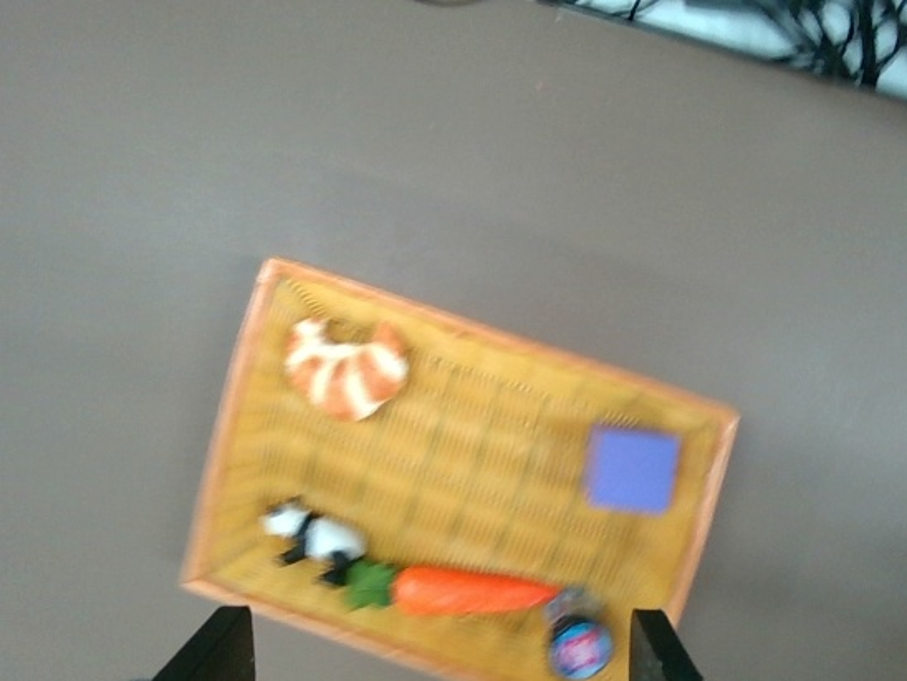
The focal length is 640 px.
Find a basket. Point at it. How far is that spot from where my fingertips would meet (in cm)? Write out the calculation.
Where the fingertips would meet: at (441, 647), depth ≈ 16.4 cm
Basket: at (464, 476), depth ≈ 57.9 cm
Forward = object depth - fingertip depth = 57.9 - 16.4 = 41.5 cm
Right of the fingertips ≈ -0.6 cm
Down from the fingertips ≈ 0.2 cm
Total distance = √(forward² + right² + down²) = √(41.5² + (-0.6)² + 0.2²) = 41.5 cm
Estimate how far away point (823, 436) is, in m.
0.567
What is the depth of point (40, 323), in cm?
58.8
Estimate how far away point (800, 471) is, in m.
0.570
